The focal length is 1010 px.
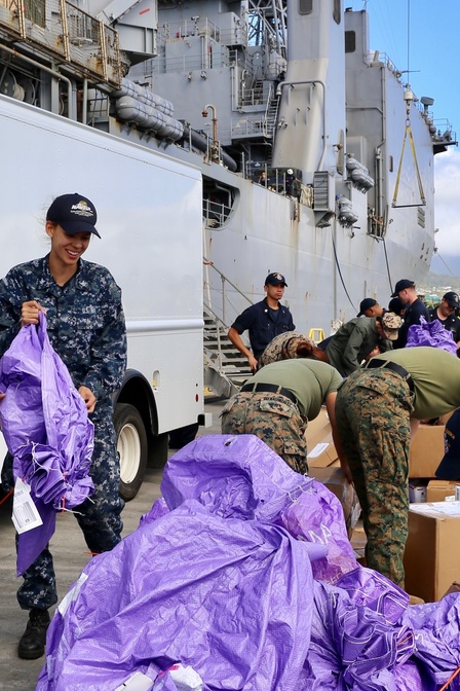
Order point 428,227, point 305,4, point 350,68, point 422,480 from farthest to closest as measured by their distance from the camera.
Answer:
1. point 428,227
2. point 350,68
3. point 305,4
4. point 422,480

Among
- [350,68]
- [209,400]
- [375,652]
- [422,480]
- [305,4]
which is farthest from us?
[350,68]

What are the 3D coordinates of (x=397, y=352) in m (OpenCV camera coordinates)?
(0.81, 0.04, 4.91)

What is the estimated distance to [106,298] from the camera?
452 centimetres

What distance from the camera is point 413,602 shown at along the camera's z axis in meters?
3.53

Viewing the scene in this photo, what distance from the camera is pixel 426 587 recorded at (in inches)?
179

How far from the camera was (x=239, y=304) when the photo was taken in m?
21.4

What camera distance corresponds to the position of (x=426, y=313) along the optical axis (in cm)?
1024

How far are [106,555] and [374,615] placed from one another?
29.5 inches

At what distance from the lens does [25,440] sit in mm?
3629

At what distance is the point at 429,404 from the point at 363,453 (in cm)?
60

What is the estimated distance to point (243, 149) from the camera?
2698cm

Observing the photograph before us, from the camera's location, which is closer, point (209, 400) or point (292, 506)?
point (292, 506)

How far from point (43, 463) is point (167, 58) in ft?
82.3

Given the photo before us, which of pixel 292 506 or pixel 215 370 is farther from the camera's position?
pixel 215 370

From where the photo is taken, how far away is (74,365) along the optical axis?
4477 millimetres

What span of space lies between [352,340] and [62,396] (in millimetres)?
3737

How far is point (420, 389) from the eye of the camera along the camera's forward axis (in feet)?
15.7

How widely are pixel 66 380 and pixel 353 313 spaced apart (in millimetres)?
24807

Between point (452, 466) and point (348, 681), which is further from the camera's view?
point (452, 466)

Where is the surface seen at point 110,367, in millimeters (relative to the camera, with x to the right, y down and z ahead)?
(-542, 102, 4537)

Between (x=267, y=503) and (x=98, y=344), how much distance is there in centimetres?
181

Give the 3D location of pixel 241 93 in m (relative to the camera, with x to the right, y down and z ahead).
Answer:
(0.30, -6.68, 27.31)
